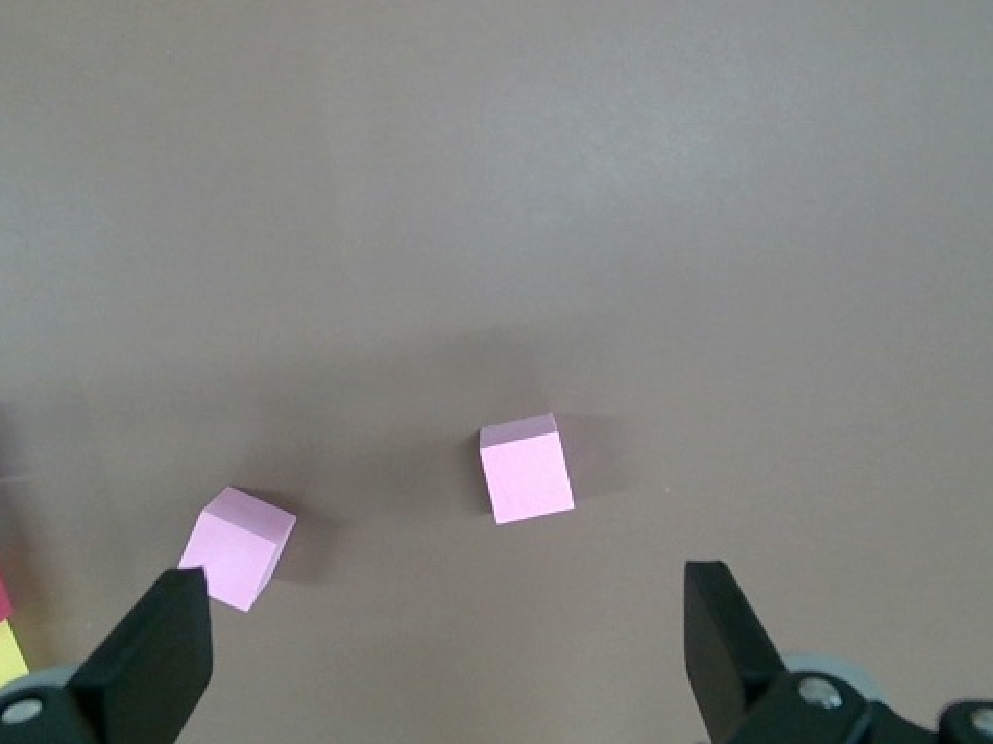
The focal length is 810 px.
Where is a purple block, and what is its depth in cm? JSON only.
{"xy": [238, 536], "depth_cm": 61.0}
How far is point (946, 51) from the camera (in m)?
0.636
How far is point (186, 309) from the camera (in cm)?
65.9
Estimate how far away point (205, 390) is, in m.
0.663
